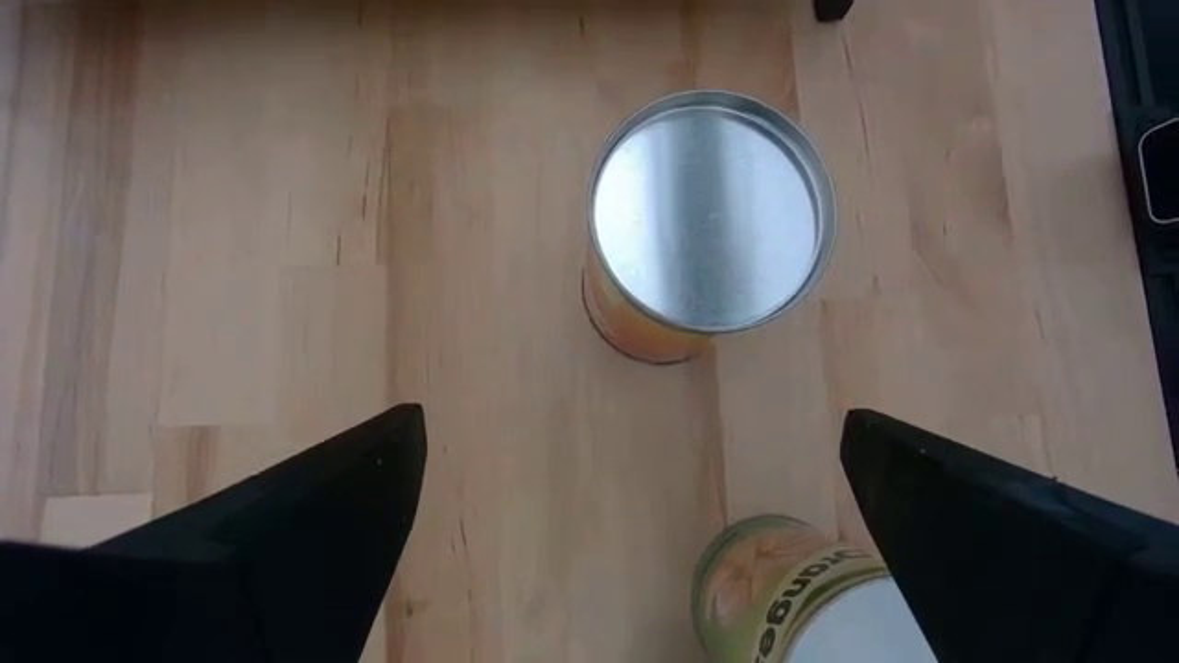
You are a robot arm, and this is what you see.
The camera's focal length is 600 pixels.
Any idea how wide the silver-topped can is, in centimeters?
6.8 cm
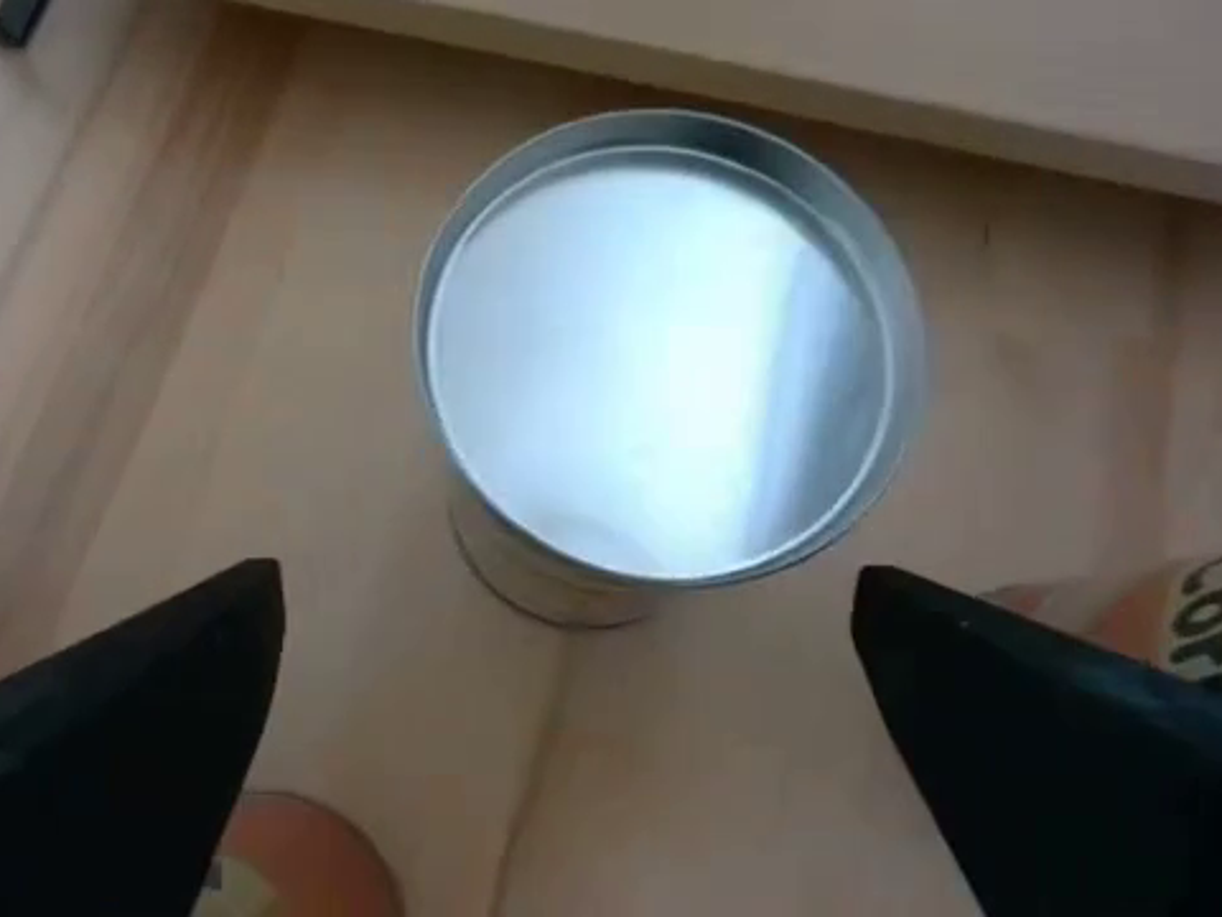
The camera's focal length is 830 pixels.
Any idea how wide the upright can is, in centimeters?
7.0 cm
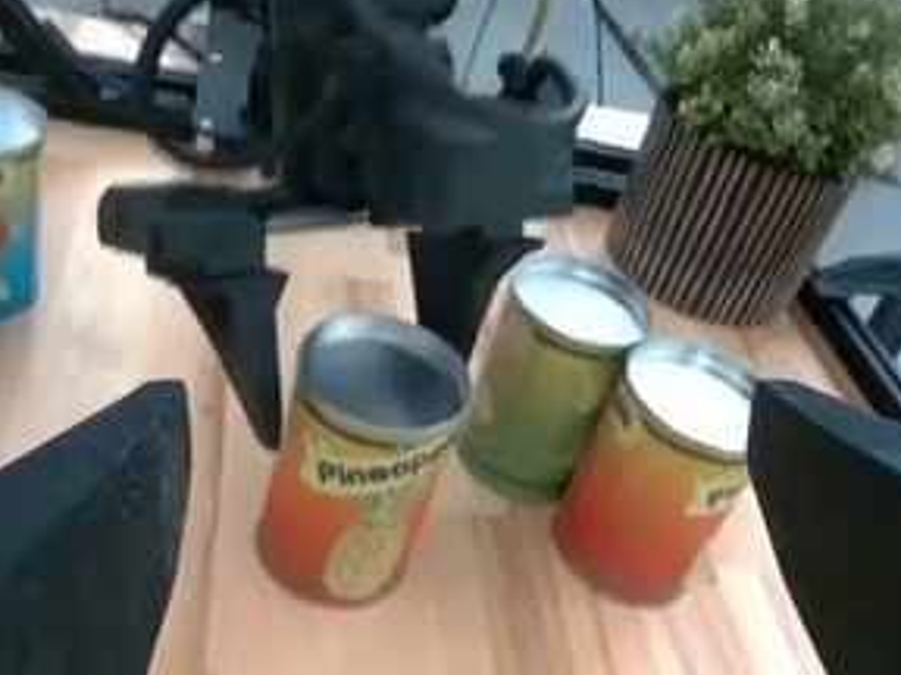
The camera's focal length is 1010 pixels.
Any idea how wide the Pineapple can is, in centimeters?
6.1 cm
